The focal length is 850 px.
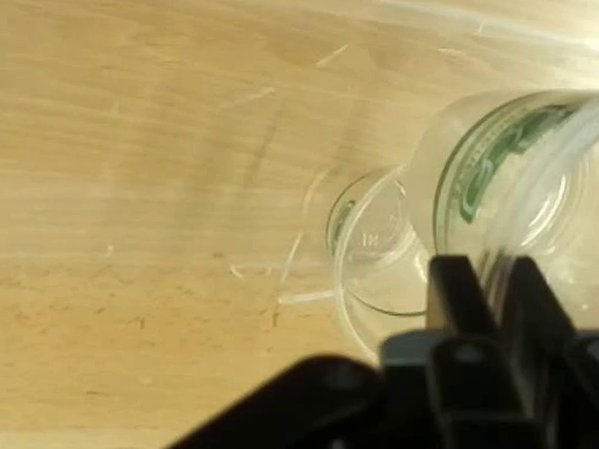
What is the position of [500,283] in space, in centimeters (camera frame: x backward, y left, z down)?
(-16.1, -3.9, 1.1)

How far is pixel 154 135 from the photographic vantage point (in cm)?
41.0

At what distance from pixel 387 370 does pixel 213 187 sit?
0.300m

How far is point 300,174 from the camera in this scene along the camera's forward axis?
1.407ft

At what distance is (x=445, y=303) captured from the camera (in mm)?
145

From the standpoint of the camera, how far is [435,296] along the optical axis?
0.153 m

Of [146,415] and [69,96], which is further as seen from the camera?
[146,415]

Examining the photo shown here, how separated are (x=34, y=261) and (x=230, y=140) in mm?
108

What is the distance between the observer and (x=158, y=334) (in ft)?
1.405

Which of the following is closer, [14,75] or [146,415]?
[14,75]

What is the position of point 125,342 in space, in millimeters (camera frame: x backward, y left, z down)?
(-425, 86, 59)

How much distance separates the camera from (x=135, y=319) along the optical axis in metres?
0.425

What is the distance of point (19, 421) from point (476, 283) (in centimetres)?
32.9

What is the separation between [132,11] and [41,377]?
0.179m

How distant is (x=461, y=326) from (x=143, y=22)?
0.300m

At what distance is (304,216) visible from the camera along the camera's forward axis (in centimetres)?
43.4

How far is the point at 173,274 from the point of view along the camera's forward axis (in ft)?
1.392

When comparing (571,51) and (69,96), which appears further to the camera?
(571,51)

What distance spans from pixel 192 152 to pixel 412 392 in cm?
30.5

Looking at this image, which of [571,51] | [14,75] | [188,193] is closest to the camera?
[14,75]

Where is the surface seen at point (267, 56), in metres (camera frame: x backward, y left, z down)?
(-0.415, 0.015, -0.080)

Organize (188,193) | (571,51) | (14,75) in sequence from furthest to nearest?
(571,51) → (188,193) → (14,75)

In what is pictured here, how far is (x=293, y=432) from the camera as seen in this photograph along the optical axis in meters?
0.105
